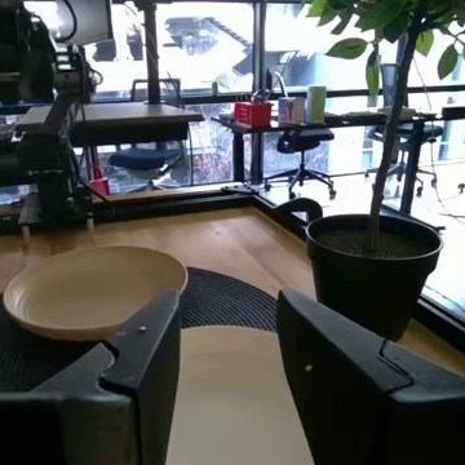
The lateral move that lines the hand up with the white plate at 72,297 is 6.0 in to the left.
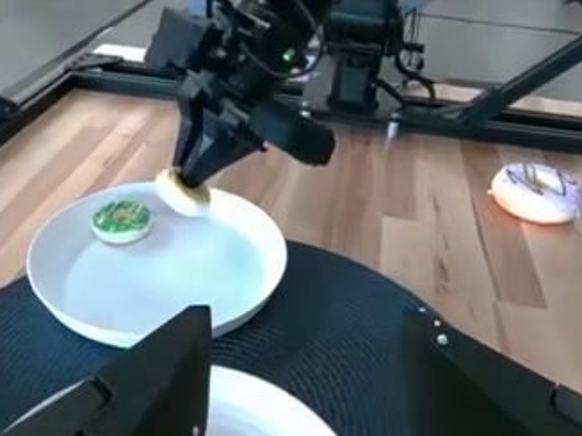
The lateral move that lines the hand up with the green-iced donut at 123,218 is 5.1 in to the left.
